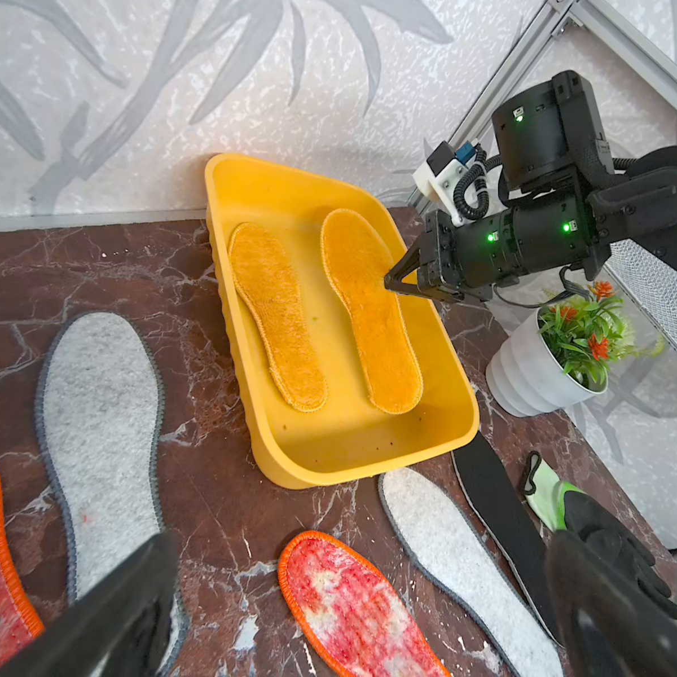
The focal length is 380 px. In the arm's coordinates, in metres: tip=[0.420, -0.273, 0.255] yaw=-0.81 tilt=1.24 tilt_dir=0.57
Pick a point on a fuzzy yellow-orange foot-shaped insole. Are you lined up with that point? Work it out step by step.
Fuzzy yellow-orange foot-shaped insole: at (357, 259)
Spot straight below the gripper: (191, 637)
Offset right in the image ≈ 0.082 m
Offset up in the image ≈ 0.347 m
Image right, in the arm's axes = (cos(yaw), sin(yaw)) = (cos(-0.81), sin(-0.81)) = (0.689, -0.724)
Image up, in the arm's axes = (-sin(yaw), cos(yaw)) = (0.724, 0.689)
Move = offset right × image right + offset up × image up = 0.082 × (0.689, -0.724) + 0.347 × (0.724, 0.689) = (0.308, 0.180) m
New position = tip + move = (0.420, -0.273) + (0.308, 0.180) = (0.728, -0.093) m
Distance to move = √(0.308² + 0.180²) = 0.357 m
Lined up (within 0.02 m)? 0.357 ≥ 0.02, so no
